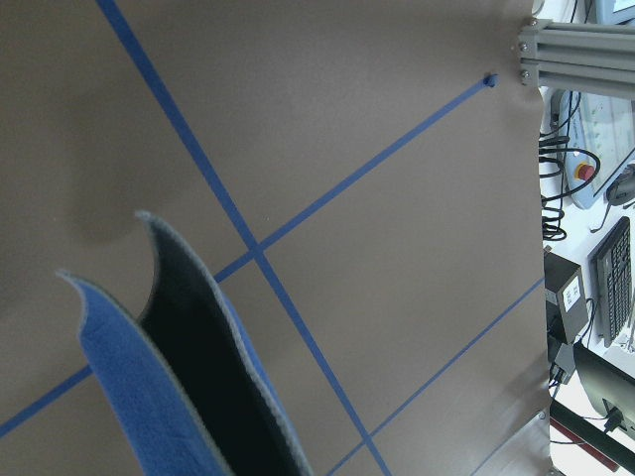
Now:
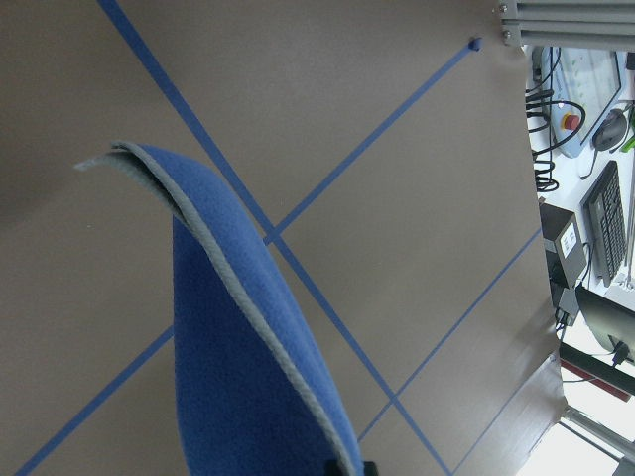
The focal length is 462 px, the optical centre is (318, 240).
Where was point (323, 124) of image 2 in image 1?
[321, 143]
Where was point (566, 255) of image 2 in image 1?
[567, 309]
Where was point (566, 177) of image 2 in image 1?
[575, 227]
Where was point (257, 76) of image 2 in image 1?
[254, 85]
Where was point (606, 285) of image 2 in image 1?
[607, 345]
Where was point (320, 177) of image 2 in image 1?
[312, 197]
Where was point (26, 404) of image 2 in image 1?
out of view
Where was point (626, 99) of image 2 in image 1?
out of view
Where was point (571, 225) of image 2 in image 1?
[575, 278]
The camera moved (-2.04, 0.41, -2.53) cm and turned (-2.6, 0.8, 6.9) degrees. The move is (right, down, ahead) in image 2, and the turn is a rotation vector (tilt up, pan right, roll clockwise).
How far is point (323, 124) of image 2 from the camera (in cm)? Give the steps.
Match in image 1: (321, 143)
Lens distortion: small
Without the rotation = (321, 143) rotated by (2.6, -0.8, -6.9) degrees = (301, 122)
Parallax in x = 301 - 323 = -22 px
Pixels from centre = 301 - 318 = -17 px
Depth = (focal length · move right - pixels from centre · move ahead) / parallax = (462 · (-2.04) - (-17) · (-2.53)) / (-22) = (-942.48 - 43.01) / (-22) = -985.49 / (-22) = 44.8 cm
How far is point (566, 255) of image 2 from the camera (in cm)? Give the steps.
Match in image 1: (567, 309)
Lens distortion: small
Without the rotation = (567, 309) rotated by (2.6, -0.8, -6.9) degrees = (563, 258)
Parallax in x = 563 - 566 = -3 px, too small to triangulate
Depth ≈ 102.0 cm
